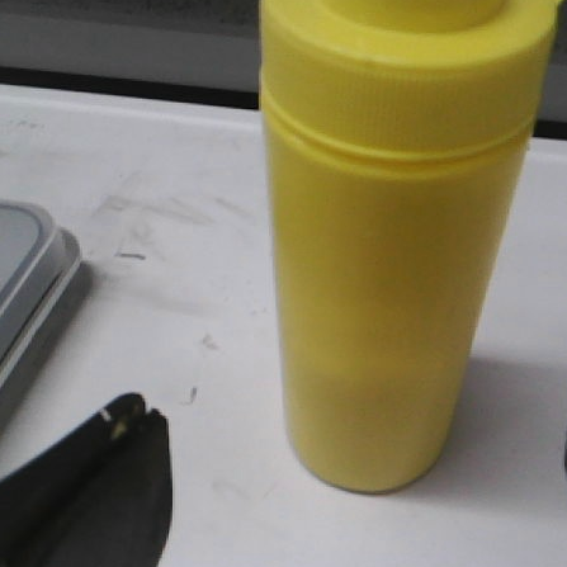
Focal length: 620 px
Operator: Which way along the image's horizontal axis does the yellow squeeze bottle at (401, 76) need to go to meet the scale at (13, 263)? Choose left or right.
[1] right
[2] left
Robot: 2
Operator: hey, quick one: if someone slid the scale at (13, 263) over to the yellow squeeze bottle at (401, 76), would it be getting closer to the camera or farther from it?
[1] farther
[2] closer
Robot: 2
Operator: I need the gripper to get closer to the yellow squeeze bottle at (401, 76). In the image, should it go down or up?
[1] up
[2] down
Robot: 1
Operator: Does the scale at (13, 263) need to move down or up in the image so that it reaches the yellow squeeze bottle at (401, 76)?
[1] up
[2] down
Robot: 1
